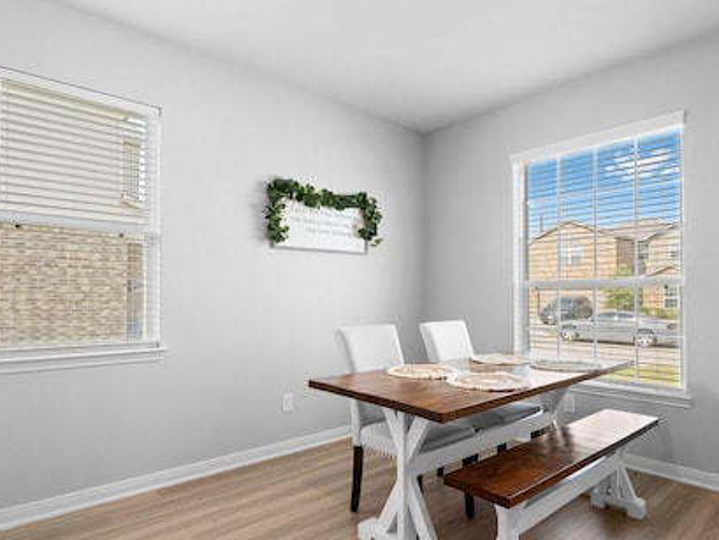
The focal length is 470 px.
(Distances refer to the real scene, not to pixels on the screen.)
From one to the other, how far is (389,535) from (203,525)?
3.08ft

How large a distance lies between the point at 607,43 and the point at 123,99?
286 cm

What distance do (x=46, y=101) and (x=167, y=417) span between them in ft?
6.01

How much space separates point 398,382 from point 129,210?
1.84m

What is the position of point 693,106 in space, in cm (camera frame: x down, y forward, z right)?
(-97, 284, 201)

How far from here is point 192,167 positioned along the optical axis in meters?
3.01

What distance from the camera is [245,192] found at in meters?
3.24

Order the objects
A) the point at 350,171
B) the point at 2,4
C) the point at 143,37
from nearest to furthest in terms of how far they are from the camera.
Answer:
the point at 2,4, the point at 143,37, the point at 350,171

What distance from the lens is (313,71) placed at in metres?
3.35

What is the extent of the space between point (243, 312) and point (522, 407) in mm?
1878

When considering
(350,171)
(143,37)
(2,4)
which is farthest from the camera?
(350,171)

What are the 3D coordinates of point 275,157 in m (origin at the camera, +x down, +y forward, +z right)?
(-0.78, 3.41, -0.59)

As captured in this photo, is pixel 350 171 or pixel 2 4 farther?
pixel 350 171

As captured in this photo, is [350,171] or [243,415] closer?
[243,415]

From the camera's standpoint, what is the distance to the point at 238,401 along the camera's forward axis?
10.2 feet

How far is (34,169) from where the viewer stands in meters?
2.50

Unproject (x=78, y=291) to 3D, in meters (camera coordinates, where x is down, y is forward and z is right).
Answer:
(0.12, 2.60, -1.51)

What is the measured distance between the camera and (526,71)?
10.8 feet

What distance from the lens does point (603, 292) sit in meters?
3.23

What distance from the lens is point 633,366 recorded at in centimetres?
303

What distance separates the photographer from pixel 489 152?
393 cm

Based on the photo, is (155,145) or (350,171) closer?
(155,145)

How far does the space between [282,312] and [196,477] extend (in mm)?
1191
